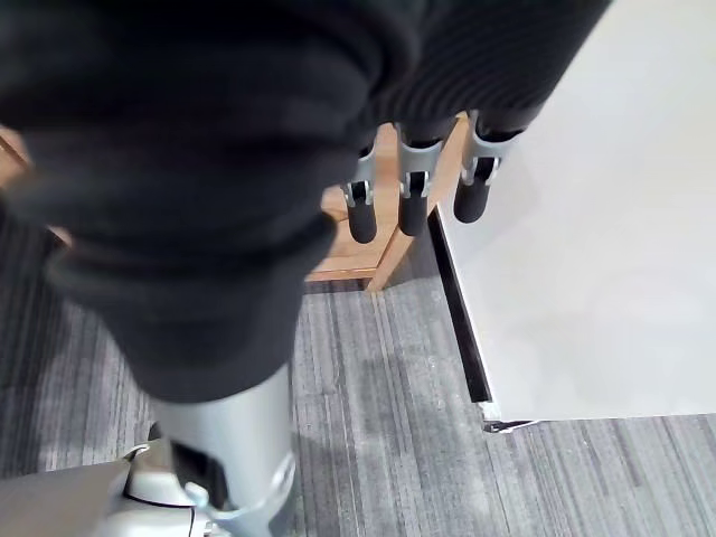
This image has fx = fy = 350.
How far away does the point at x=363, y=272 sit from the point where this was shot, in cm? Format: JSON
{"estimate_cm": 59.6}
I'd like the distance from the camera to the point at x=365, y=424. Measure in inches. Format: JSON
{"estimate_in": 23.1}
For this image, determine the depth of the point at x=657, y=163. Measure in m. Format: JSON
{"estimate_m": 0.311}
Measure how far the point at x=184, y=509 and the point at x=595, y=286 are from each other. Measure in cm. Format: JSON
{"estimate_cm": 43.3}
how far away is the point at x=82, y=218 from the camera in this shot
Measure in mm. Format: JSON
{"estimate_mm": 62}
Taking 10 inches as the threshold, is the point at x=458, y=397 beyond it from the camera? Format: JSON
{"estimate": true}
